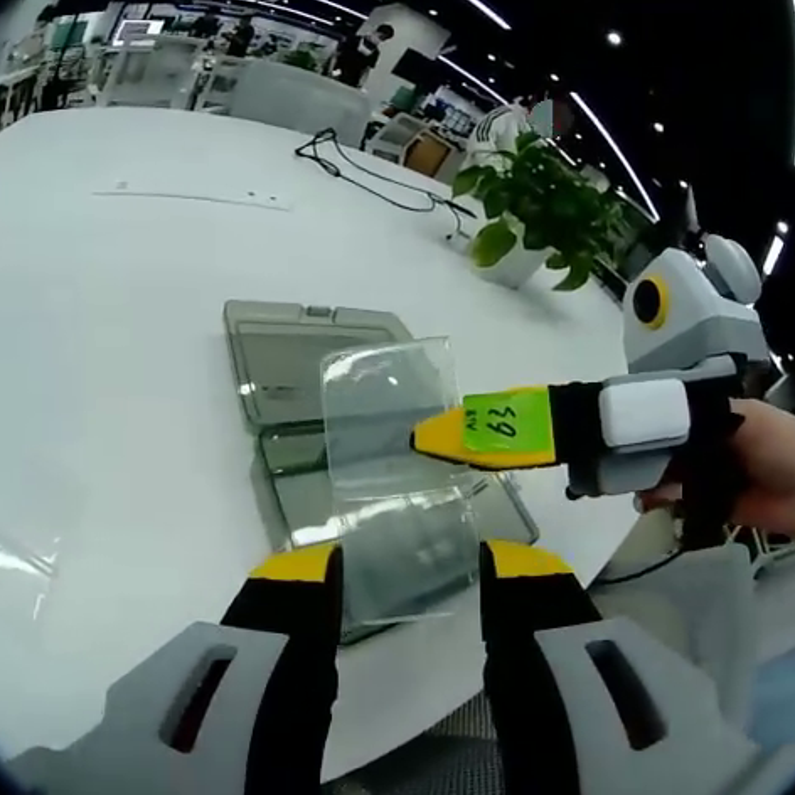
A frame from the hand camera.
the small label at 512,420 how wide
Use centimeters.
2.0 centimeters
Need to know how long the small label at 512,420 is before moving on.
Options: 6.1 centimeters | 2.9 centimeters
2.9 centimeters
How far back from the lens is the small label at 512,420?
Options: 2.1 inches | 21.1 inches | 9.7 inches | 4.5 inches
4.5 inches
